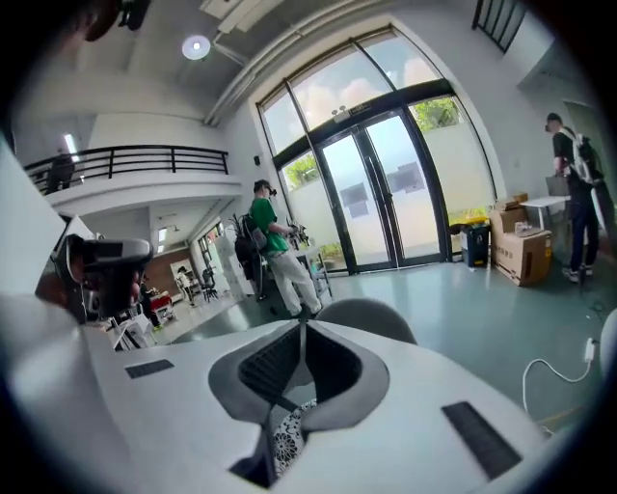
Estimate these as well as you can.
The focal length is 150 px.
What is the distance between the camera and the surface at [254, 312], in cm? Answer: around 226.8 centimetres
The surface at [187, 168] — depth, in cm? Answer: around 233.7 centimetres
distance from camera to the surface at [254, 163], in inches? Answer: around 107.2 inches
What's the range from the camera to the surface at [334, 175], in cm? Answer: around 229.3 centimetres
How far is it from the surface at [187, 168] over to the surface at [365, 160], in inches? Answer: around 136.2 inches
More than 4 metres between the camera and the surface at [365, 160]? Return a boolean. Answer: false
